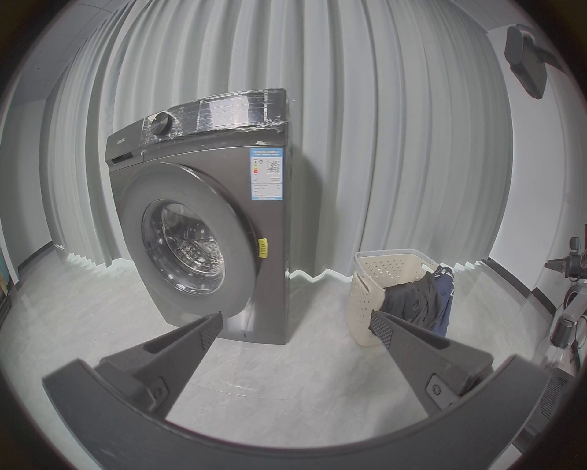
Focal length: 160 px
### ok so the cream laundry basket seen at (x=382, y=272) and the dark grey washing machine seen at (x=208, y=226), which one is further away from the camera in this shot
the cream laundry basket

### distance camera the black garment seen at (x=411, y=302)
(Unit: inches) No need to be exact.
Depth: 16 in.

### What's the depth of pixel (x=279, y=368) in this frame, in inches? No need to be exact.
The depth is 19 in.

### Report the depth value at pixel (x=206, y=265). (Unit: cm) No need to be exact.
About 49 cm from the camera.

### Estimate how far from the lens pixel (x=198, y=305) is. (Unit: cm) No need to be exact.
43 cm or so.

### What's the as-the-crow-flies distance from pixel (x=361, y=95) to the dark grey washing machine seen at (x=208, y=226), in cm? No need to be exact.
93 cm

